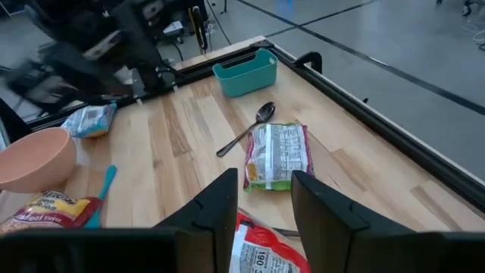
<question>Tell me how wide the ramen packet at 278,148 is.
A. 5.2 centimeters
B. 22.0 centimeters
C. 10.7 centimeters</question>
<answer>C.</answer>
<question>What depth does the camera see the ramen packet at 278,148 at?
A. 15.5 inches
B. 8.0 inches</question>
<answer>A.</answer>
